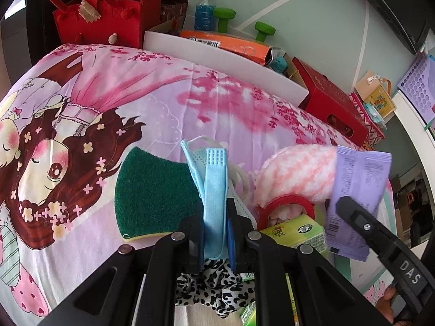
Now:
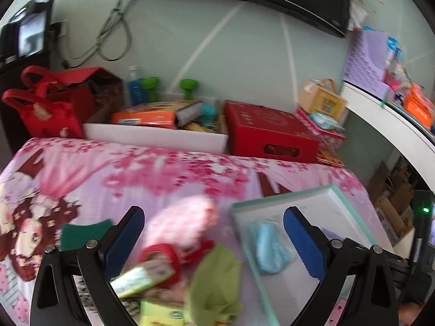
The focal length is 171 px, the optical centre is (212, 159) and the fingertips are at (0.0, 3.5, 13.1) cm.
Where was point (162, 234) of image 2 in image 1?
[302, 183]
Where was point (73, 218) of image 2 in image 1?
[133, 141]
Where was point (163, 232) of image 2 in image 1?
[303, 180]
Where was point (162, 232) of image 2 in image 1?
[302, 180]
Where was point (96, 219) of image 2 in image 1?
[175, 147]
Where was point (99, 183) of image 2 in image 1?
[174, 98]
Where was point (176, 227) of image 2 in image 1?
[319, 177]
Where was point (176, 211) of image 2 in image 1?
[315, 157]
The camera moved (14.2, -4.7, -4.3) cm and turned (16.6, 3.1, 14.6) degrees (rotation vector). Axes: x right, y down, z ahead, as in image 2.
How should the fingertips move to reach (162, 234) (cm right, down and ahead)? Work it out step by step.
Same point in image 1: (302, 183)
Lens distortion: too large to triangulate
Estimated depth ~ 18.1 cm
Right of the camera ~ -5.9 cm
Down from the camera ~ 8.8 cm
Offset = (right, down, depth) - fingertips = (-5.9, 8.8, 18.1) - (0.0, 3.5, 13.1) = (-5.9, 5.3, 5.0) cm
Between the fingers? no
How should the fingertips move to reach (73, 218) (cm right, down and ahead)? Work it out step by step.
Same point in image 1: (133, 141)
Lens distortion: too large to triangulate
Estimated depth ~ 20.4 cm
Right of the camera ~ -23.5 cm
Down from the camera ~ 9.8 cm
Offset = (right, down, depth) - fingertips = (-23.5, 9.8, 20.4) - (0.0, 3.5, 13.1) = (-23.5, 6.3, 7.3) cm
Between the fingers? no
